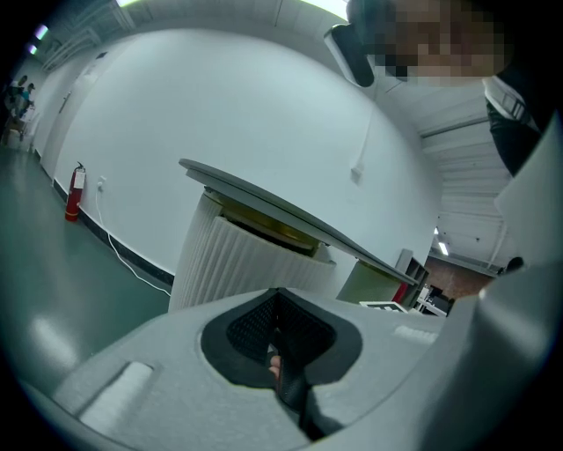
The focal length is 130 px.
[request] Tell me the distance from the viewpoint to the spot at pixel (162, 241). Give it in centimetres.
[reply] Roughly 67.9cm.
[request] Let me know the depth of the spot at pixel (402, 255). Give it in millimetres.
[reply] Roughly 1172mm.
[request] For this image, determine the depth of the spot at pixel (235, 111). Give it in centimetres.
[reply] Roughly 67.4cm.
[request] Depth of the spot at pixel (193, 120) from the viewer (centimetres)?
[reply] Roughly 62.5cm.
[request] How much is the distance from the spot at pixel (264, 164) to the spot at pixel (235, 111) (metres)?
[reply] Roughly 0.416m.
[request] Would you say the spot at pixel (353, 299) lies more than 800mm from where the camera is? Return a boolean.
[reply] False
